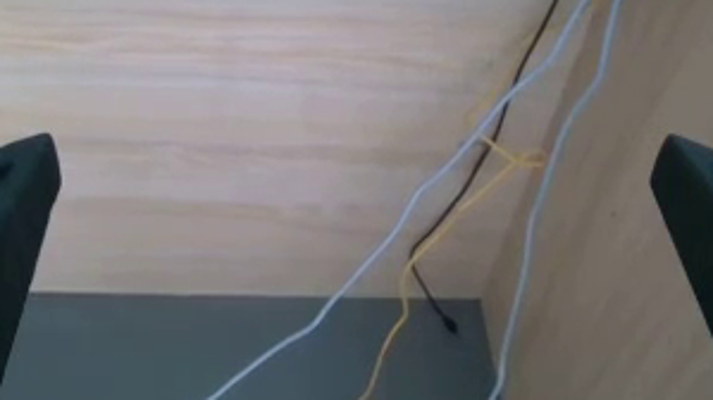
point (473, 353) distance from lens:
1.191 m.
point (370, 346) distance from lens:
1.175 m.
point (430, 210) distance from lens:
1.102 m.
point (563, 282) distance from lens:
0.969 m.
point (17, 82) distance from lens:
0.902 m.
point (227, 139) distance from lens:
0.987 m.
